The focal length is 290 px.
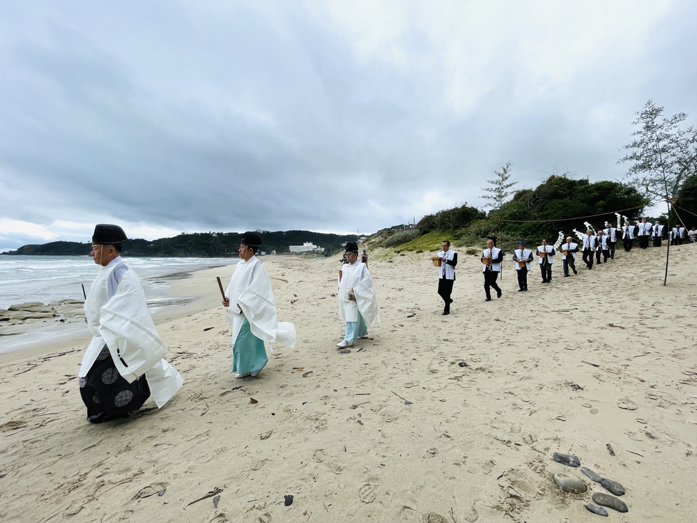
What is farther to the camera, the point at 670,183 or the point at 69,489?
the point at 670,183

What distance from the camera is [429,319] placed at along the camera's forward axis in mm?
7926

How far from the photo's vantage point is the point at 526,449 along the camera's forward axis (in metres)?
2.67

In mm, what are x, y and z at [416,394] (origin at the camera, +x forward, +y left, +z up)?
(3812, -879, -1717)

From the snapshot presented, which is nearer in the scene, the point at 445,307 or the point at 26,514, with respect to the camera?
the point at 26,514

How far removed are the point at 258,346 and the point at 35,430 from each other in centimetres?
258

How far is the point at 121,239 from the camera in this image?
3346 millimetres

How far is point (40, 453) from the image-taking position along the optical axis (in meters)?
2.99

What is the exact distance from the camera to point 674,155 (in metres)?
15.5

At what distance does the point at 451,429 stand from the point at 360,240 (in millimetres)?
71118

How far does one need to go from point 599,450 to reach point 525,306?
22.1ft

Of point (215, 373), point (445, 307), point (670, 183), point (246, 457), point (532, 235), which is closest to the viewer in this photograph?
point (246, 457)

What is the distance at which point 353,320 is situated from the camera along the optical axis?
6.00 metres

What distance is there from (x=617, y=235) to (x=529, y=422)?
2500 cm

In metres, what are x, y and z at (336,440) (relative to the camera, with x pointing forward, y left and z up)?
(2.92, 0.12, -1.77)

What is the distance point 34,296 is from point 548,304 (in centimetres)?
2261

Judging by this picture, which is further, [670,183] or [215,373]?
[670,183]

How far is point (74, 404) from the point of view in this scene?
13.2 feet

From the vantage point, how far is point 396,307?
9.83m

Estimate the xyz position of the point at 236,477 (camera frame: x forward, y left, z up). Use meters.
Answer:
(2.49, 0.94, -1.82)

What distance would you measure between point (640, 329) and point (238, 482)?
739 centimetres

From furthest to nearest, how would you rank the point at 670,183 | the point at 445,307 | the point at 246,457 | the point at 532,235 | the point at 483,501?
the point at 532,235
the point at 670,183
the point at 445,307
the point at 246,457
the point at 483,501

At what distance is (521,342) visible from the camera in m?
5.59
